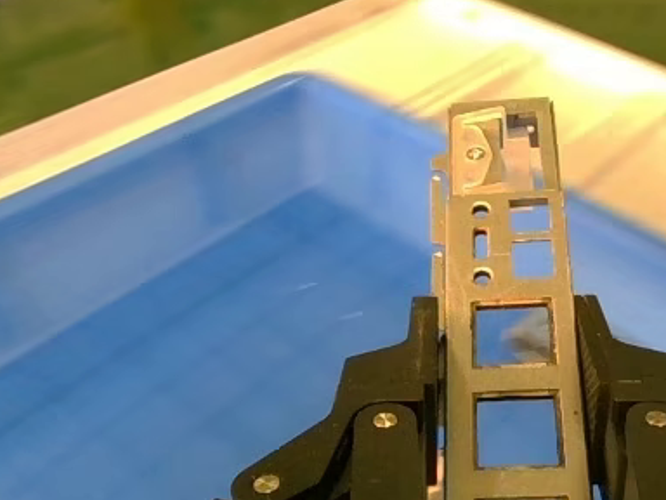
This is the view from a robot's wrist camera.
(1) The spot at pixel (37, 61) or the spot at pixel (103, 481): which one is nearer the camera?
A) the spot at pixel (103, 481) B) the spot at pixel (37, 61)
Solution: A) the spot at pixel (103, 481)
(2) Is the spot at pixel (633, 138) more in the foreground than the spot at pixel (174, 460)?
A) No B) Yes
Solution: A) No
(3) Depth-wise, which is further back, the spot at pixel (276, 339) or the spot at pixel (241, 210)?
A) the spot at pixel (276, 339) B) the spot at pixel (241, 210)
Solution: B) the spot at pixel (241, 210)
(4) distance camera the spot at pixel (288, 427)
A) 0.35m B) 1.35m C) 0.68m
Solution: A) 0.35m
